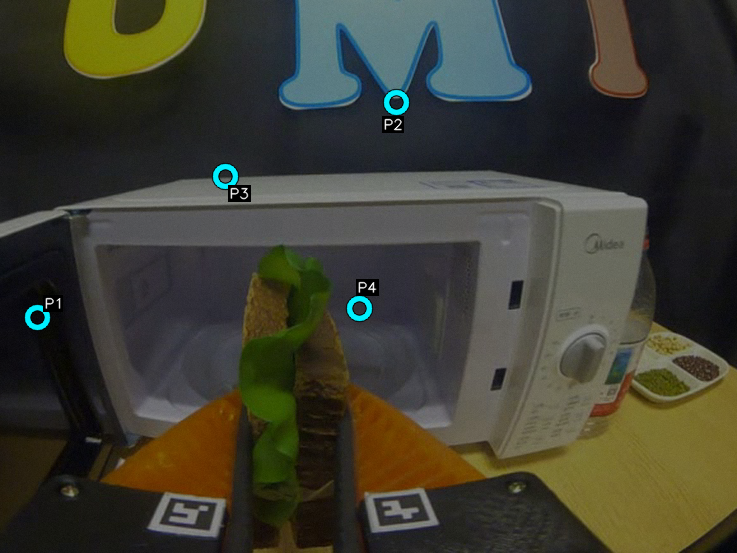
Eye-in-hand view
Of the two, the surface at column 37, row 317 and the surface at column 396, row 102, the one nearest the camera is the surface at column 37, row 317.
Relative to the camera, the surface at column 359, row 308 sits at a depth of 51.8 cm.
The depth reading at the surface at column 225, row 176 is 53.5 cm.
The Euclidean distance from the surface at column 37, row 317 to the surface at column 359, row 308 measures 37.8 cm.
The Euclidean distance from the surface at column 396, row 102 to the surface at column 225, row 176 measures 26.2 cm.
